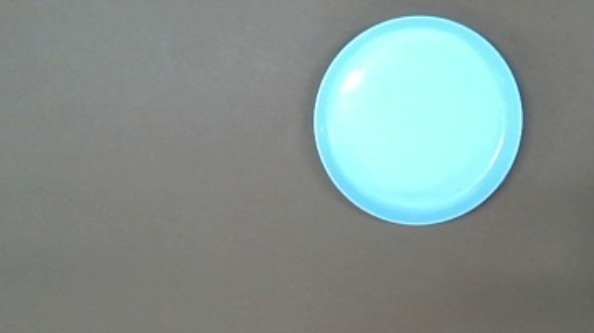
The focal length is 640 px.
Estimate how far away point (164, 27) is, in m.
0.596
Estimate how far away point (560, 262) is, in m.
0.602
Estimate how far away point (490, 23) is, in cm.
57.2
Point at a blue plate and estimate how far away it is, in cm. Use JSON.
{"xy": [416, 101], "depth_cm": 58.2}
